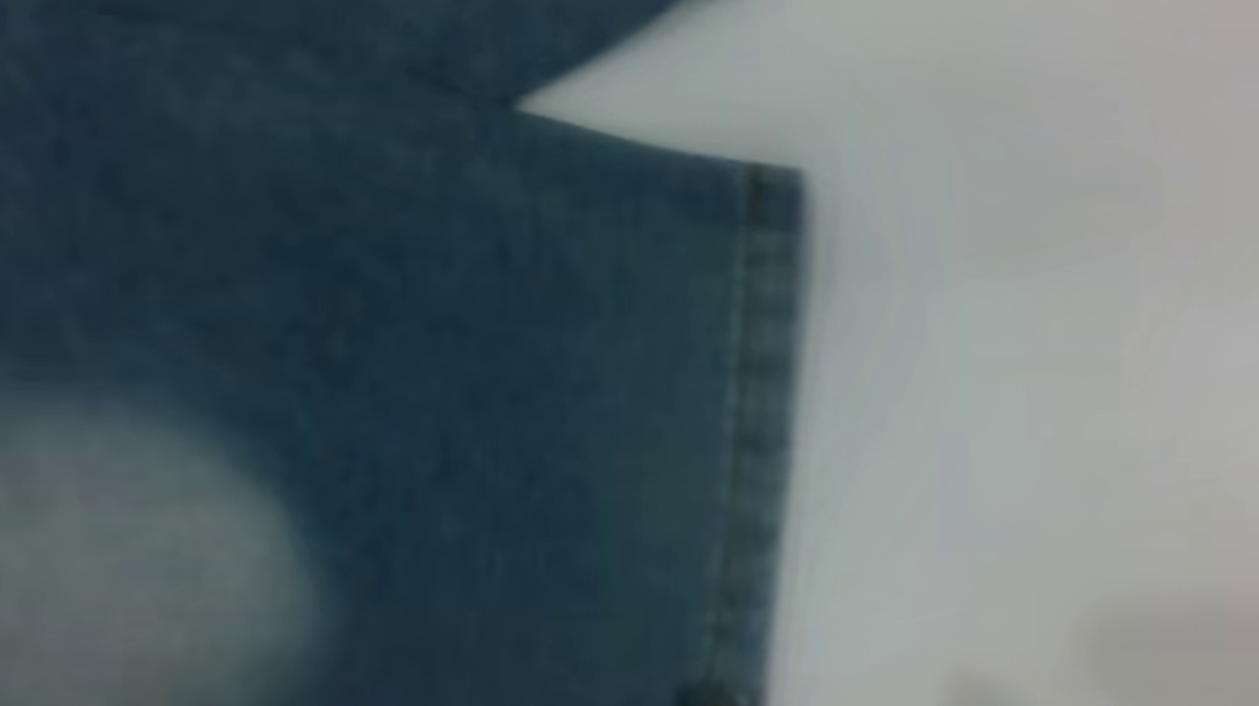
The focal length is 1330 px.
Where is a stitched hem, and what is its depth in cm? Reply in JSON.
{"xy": [764, 334], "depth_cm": 33.2}
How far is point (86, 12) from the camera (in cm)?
39.3
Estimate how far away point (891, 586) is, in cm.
31.7
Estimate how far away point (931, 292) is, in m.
0.327
